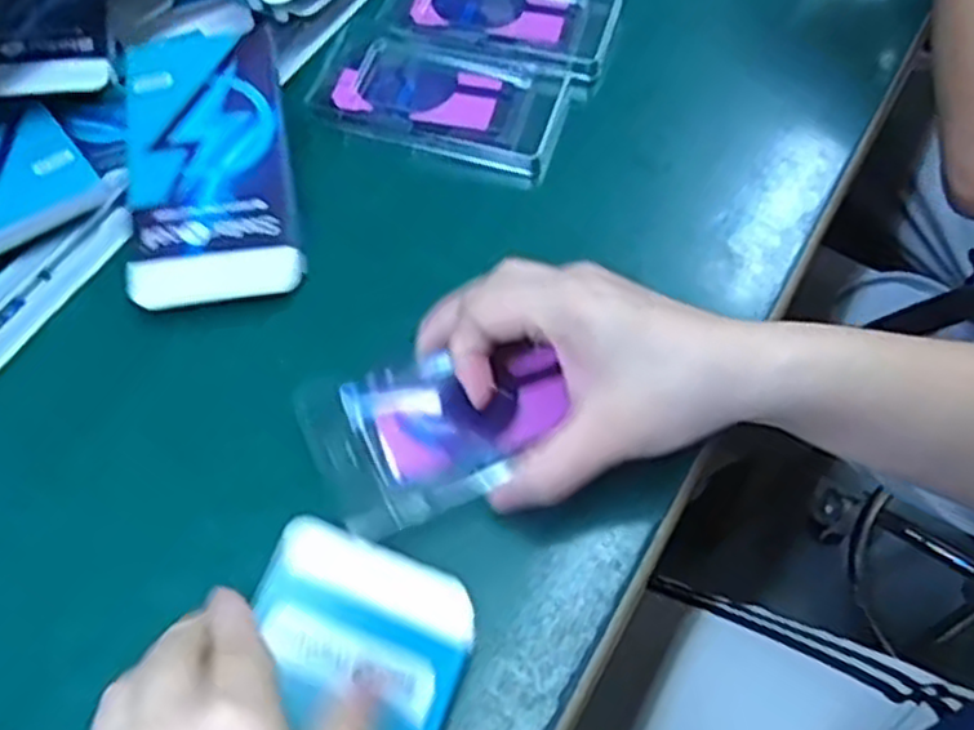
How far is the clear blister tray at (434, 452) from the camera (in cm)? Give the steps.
Endpoints: (319, 469), (565, 377)
Real size ≈ 10.9 cm
Size in the image = √((565 − 319)² + (469 − 377)²) = 263 px
Focal length ≈ 930 px
Distance from the camera = focal length × real size / size in the image = 930 × 10.9 / 263 = 38.5 cm
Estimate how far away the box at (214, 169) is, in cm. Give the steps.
Endpoints: (214, 35), (214, 304)
Real size ≈ 13.6 cm
Size in the image = 304 − 35 = 269 px
Distance from the camera = focal length × real size / size in the image = 930 × 13.6 / 269 = 47.0 cm
